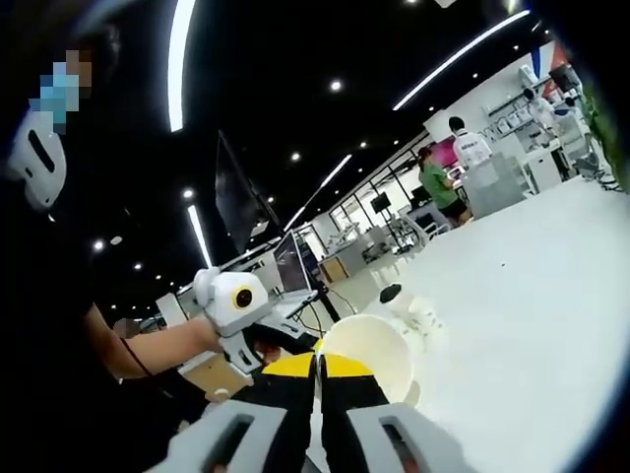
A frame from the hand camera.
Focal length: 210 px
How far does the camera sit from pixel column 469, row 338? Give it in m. Around 0.28 m.
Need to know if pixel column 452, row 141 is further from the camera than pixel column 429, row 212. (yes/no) No.
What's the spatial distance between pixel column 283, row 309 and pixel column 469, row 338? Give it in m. Around 0.67 m.
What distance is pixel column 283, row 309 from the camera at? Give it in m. Around 0.80 m.
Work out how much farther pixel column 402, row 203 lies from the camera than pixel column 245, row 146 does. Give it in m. Around 2.26 m.
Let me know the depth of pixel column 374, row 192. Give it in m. Around 5.29 m.
